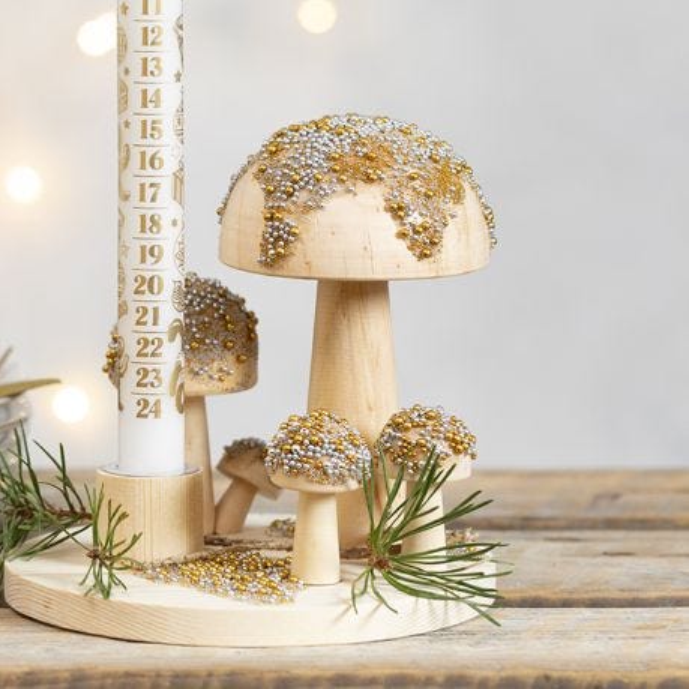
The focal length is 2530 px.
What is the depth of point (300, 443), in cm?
78.3
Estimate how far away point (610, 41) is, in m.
1.216
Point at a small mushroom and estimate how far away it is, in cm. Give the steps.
Pixel: (215, 364)
Edge pixels: (206, 532), (218, 282)
Span in the image = sqrt((218 - 206)**2 + (532 - 282)**2) = 250 px
Physical span ~ 8.3 cm
Distance from the camera = focal length * physical span / span in the image = 2530 * 8.3 / 250 = 84.0 cm
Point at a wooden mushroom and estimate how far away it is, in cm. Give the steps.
Pixel: (355, 245)
Edge pixels: (355, 113), (355, 545)
Span in the image = 545 - 113 = 432 px
Physical span ~ 13.8 cm
Distance from the camera = focal length * physical span / span in the image = 2530 * 13.8 / 432 = 80.8 cm
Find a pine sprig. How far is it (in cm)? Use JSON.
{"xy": [47, 517], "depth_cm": 84.8}
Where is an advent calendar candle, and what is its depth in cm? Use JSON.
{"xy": [152, 102], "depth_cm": 81.9}
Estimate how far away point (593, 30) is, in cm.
121.5
